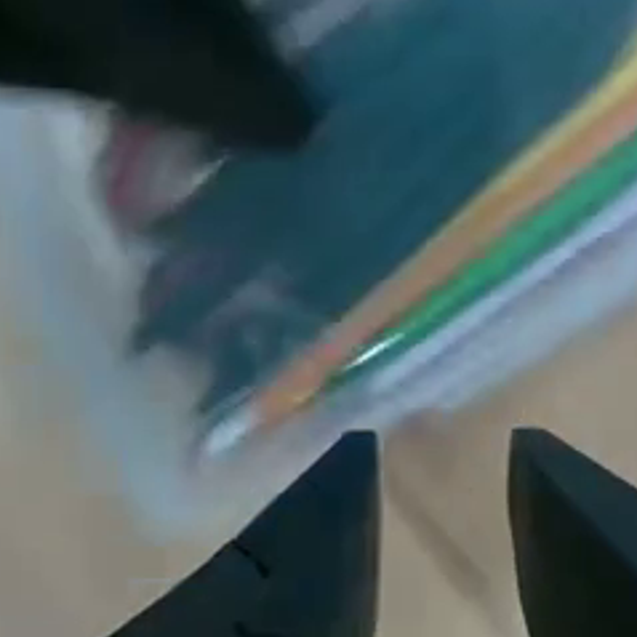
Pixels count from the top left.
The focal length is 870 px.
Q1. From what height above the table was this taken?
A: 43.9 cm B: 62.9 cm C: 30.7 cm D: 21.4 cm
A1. D

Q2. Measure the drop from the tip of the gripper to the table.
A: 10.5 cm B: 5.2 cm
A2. A

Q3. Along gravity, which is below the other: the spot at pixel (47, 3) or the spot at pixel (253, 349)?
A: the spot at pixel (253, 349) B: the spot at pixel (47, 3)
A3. A

